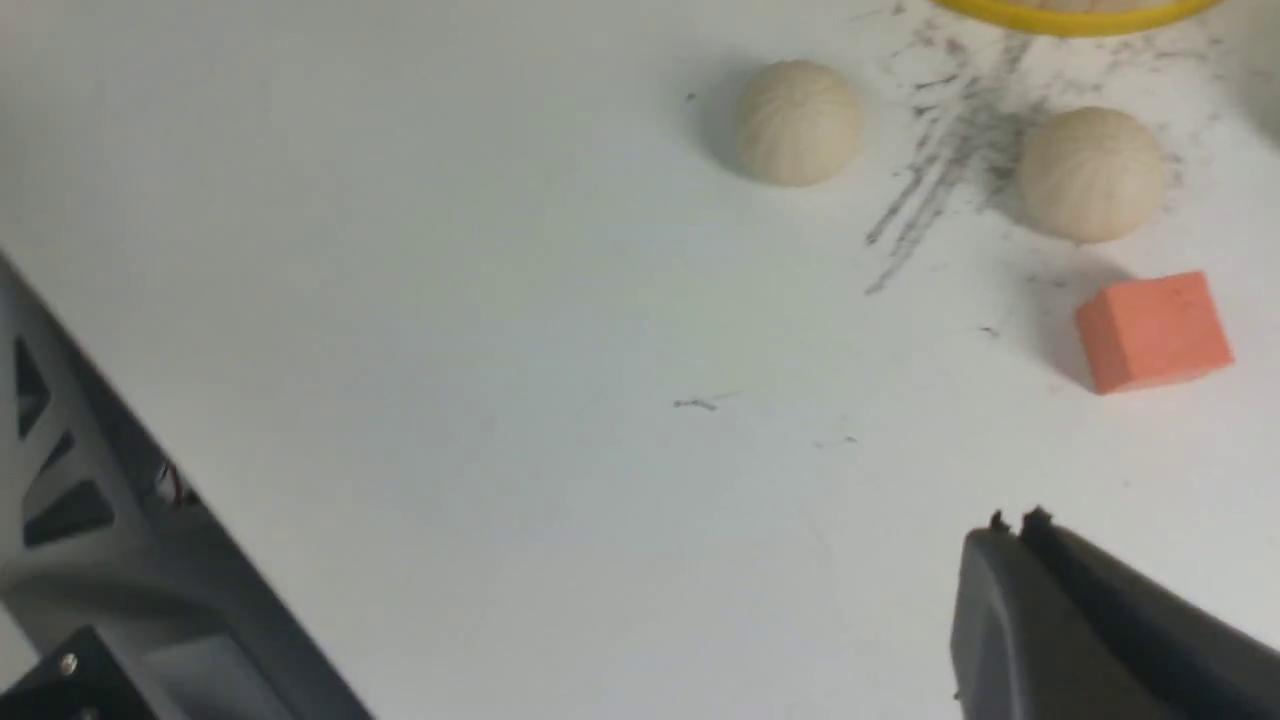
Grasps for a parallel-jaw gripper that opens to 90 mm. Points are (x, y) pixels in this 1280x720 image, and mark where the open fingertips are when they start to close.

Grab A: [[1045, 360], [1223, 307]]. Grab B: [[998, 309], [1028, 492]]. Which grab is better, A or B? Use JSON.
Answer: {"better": "A", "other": "misses"}

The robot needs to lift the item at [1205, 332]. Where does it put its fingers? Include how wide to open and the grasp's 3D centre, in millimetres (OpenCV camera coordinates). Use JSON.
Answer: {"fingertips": [[1030, 353], [1244, 329]], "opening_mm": 78, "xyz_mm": [180, -13, 344]}

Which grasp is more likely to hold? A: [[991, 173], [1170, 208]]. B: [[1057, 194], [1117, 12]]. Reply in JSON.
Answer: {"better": "A", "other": "finger_hits_object"}

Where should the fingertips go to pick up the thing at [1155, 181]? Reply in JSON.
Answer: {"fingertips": [[998, 138], [1161, 244]]}

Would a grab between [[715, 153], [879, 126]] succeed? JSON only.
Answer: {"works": true}

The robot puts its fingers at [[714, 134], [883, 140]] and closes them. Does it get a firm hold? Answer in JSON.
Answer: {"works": true}

